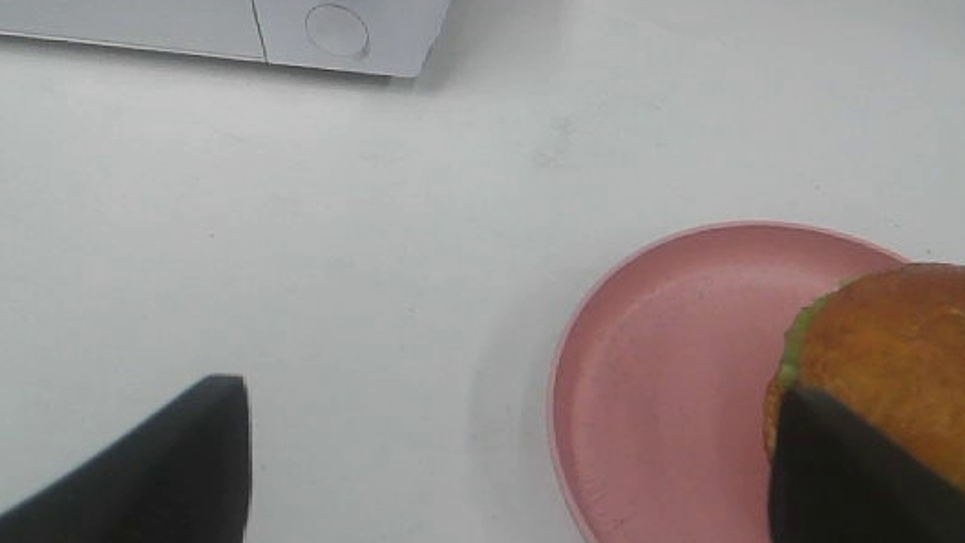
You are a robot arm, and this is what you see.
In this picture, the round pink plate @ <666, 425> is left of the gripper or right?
Right for the round pink plate @ <666, 425>.
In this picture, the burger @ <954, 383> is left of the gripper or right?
Right for the burger @ <954, 383>.
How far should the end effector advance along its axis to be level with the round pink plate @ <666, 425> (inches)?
8.8 inches.
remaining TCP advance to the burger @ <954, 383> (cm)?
Roughly 15.4 centimeters ahead of the tips.
